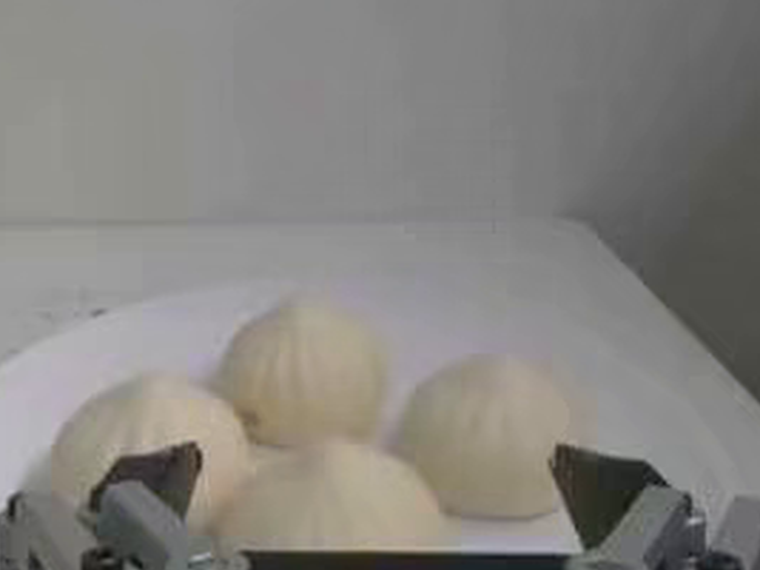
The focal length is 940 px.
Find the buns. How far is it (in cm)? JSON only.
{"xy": [311, 371], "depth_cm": 40.4}
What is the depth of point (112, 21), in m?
0.636
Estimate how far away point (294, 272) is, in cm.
61.5
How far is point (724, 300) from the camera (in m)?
0.784
